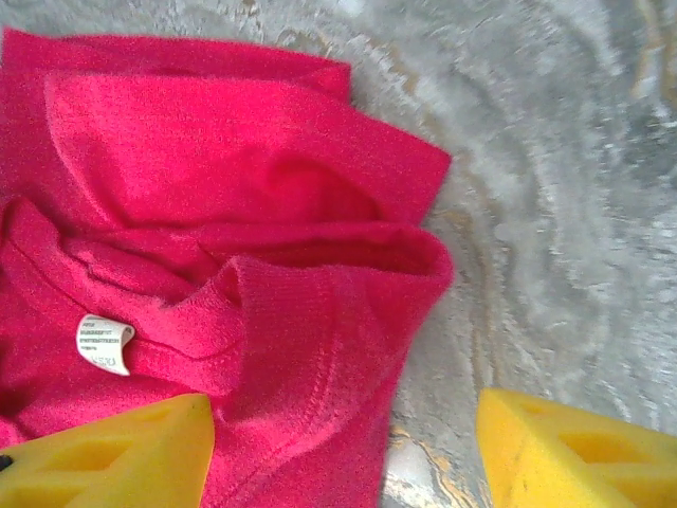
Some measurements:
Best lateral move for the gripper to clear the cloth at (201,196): right.
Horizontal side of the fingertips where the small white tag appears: left
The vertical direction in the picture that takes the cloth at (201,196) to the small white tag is down.
